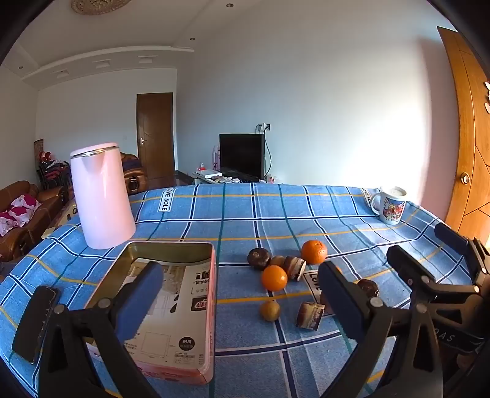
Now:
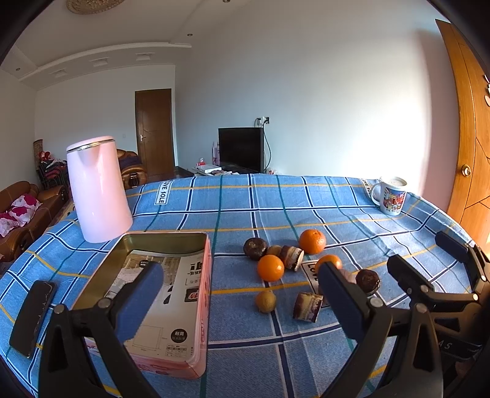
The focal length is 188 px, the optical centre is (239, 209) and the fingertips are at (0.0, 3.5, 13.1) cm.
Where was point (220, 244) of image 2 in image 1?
[225, 253]
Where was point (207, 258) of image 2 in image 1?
[213, 268]
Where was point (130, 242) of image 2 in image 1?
[135, 250]
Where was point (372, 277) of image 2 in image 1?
[371, 287]
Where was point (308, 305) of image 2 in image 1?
[311, 314]
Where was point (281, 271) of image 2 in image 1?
[284, 281]
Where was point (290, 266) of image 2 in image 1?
[293, 277]
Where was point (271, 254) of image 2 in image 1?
[275, 264]
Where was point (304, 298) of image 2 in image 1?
[307, 307]
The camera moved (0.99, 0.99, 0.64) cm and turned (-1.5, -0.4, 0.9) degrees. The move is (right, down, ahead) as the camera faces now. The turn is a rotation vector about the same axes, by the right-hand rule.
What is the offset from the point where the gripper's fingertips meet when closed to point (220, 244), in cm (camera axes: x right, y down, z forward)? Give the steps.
Match in image 1: (225, 253)
Lens distortion: small
Without the rotation = (225, 253) rotated by (1.5, 0.4, -0.9) degrees = (227, 248)
Disparity in x = 227 − 220 = 7 px, too small to triangulate
Estimated depth ≈ 32.5 cm
Right of the camera ≈ -3.3 cm
Down from the camera ≈ 6.2 cm
From the fingertips = (right, down, depth) − fingertips = (-3.3, 6.2, 32.5) − (0.0, 3.5, 13.1) = (-3.3, 2.7, 19.4) cm
Between the fingers? no
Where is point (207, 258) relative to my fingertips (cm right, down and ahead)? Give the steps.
Match in image 1: (213, 268)
Lens distortion: small
Without the rotation = (213, 268) rotated by (1.5, 0.4, -0.9) degrees = (215, 263)
Disparity in x = 215 − 207 = 8 px, too small to triangulate
Estimated depth ≈ 23.9 cm
Right of the camera ≈ -4.2 cm
Down from the camera ≈ 6.4 cm
From the fingertips = (right, down, depth) − fingertips = (-4.2, 6.4, 23.9) − (0.0, 3.5, 13.1) = (-4.2, 2.9, 10.8) cm
Between the fingers? no
